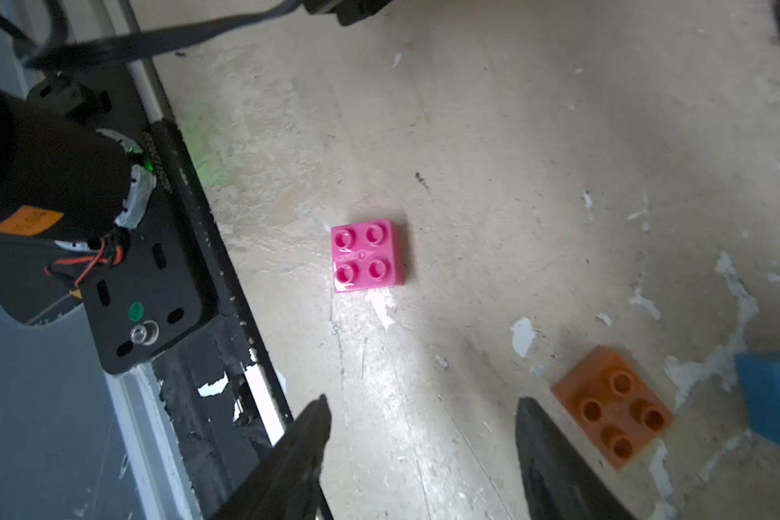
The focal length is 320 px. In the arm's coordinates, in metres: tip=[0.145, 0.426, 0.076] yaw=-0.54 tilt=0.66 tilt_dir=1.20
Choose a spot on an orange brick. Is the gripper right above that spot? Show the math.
Orange brick: pixel (617, 409)
Where the gripper would land: (439, 370)
Error right in the image ≈ 0.075 m
Error up in the image ≈ -0.009 m
Image right, in the arm's axes = (cos(yaw), sin(yaw)) = (cos(-0.54), sin(-0.54)) = (0.858, -0.514)
Image up, in the arm's axes = (-sin(yaw), cos(yaw)) = (0.514, 0.858)
Move = error right × image right + error up × image up = 0.075 × (0.858, -0.514) + (-0.009) × (0.514, 0.858) = (0.060, -0.046) m
Target = tip + move = (0.145, 0.426) + (0.060, -0.046) = (0.205, 0.380) m
Distance to move = √(0.060² + (-0.046)²) = 0.076 m
Lined up (within 0.02 m)? 0.076 ≥ 0.02, so no
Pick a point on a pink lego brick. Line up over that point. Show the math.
Pink lego brick: pixel (367, 267)
Where the gripper would land: (439, 370)
Error right in the image ≈ -0.033 m
Error up in the image ≈ 0.047 m
Image right, in the arm's axes = (cos(yaw), sin(yaw)) = (cos(-0.54), sin(-0.54)) = (0.858, -0.514)
Image up, in the arm's axes = (-sin(yaw), cos(yaw)) = (0.514, 0.858)
Move = error right × image right + error up × image up = -0.033 × (0.858, -0.514) + 0.047 × (0.514, 0.858) = (-0.004, 0.057) m
Target = tip + move = (0.145, 0.426) + (-0.004, 0.057) = (0.141, 0.483) m
Distance to move = √((-0.004)² + 0.057²) = 0.057 m
Lined up already (within 0.02 m)? 0.057 ≥ 0.02, so no
